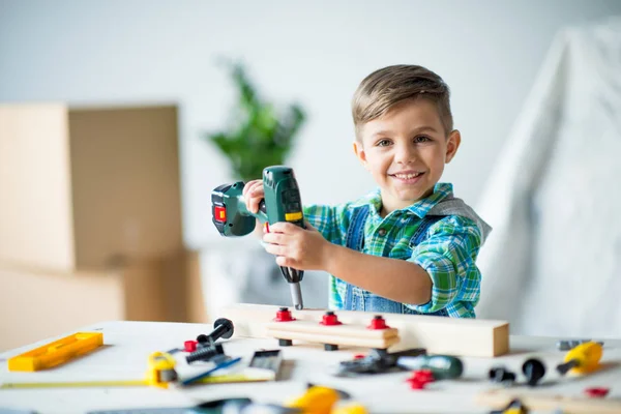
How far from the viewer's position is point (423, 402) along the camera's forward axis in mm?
914

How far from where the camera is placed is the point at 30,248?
9.59ft

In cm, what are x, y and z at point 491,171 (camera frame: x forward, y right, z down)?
(300, 67, -13)

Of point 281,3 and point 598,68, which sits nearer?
point 598,68

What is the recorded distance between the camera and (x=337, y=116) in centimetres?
325

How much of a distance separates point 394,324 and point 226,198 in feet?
1.47

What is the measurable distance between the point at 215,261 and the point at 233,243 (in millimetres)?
191

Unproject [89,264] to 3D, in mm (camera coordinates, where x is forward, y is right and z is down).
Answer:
(2893, -794, 207)

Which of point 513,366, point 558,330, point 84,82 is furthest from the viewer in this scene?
point 84,82

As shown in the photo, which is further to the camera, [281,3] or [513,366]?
[281,3]

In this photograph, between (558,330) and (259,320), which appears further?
(558,330)

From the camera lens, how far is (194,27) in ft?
11.5

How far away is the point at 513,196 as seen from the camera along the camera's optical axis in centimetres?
261

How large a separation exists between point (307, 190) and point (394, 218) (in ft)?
6.12

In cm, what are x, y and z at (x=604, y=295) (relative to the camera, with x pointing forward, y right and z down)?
(249, 91, 27)

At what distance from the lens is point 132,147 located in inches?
122

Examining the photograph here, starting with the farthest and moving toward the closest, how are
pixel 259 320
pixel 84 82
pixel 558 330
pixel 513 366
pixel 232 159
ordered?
1. pixel 84 82
2. pixel 232 159
3. pixel 558 330
4. pixel 259 320
5. pixel 513 366

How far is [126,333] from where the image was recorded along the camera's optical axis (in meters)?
1.33

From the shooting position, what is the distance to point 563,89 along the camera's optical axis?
106 inches

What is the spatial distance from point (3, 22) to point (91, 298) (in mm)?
1598

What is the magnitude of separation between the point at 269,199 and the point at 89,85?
2.73m

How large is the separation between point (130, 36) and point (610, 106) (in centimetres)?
210

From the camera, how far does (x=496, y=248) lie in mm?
2570
